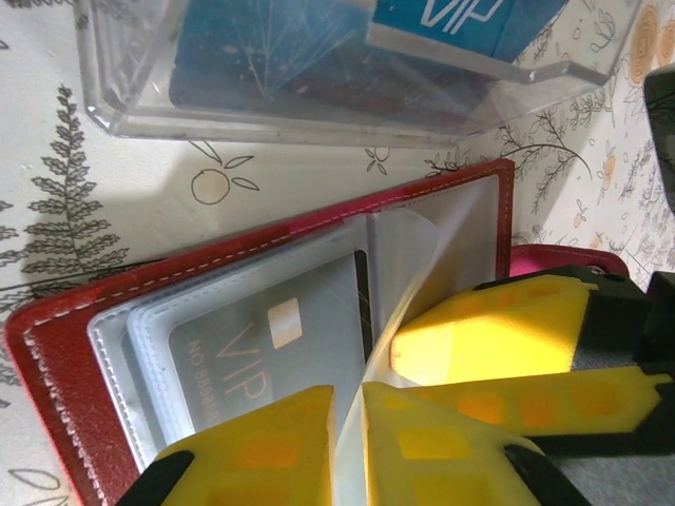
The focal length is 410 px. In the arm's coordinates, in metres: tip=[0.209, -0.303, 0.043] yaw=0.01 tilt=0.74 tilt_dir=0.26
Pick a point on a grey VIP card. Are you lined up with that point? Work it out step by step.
Grey VIP card: pixel (293, 336)
Where the gripper would land if lowered straight down: (290, 363)
Offset right in the image ~ 0.001 m
Offset up in the image ~ 0.007 m
Image right, in the arm's axes = (cos(yaw), sin(yaw)) = (cos(0.01), sin(0.01)) = (1.000, 0.010)
Image up, in the arm's axes = (-sin(yaw), cos(yaw)) = (-0.010, 1.000)
Move = offset right * image right + offset up * image up = 0.001 * (1.000, 0.010) + 0.007 * (-0.010, 1.000) = (0.001, 0.007) m
Goal = tip + move = (0.209, -0.303) + (0.001, 0.007) = (0.210, -0.296) m
Distance to move = sqrt(0.001**2 + 0.007**2) = 0.007 m
Lined up (within 0.02 m)? 0.007 < 0.02, so yes
